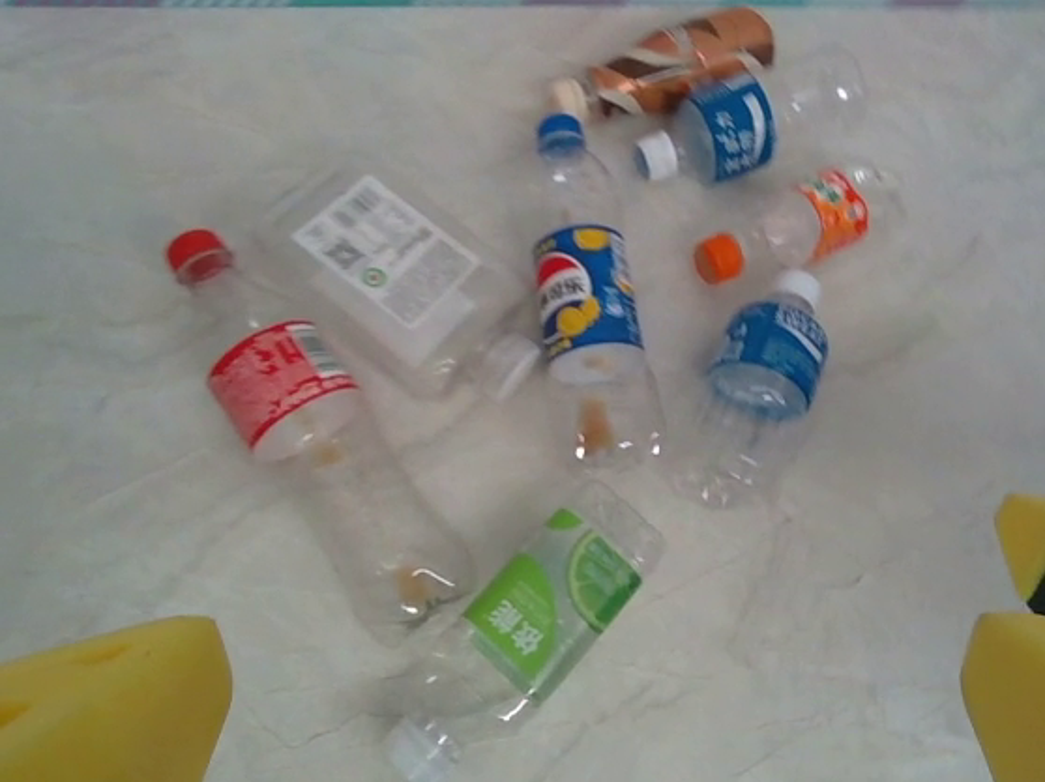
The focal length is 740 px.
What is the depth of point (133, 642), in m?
0.08
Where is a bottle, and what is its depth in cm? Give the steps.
Position in the image: (489, 672)
Endpoints: (397, 768), (636, 514)
Apparent size = sqrt((636 - 397)^2 + (768 - 514)^2) = 349 px
Actual size ≈ 15.8 cm
Depth = focal length * actual size / apparent size = 740 * 15.8 / 349 = 33.5 cm
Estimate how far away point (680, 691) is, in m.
0.40
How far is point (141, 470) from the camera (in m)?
0.38
